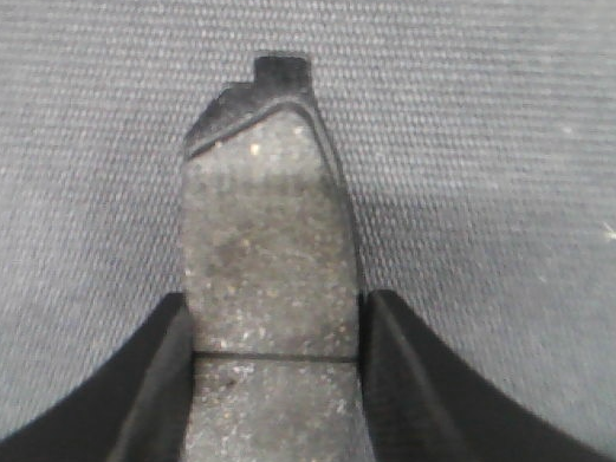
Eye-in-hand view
Which is at less depth: point 222,203 or point 482,231?
=> point 222,203
Find the distance between point 449,46 and the camera. I need it in cm.
=> 13.9
Camera-to-point 64,292 range (cm)?
=> 15.3
What's the camera depth reading for point 90,77 (cm)?
=> 14.0
what is distance of point 38,229 to the camera
I need it in cm.
=> 14.9
Camera-to-point 13,26 range (cm)?
=> 13.7
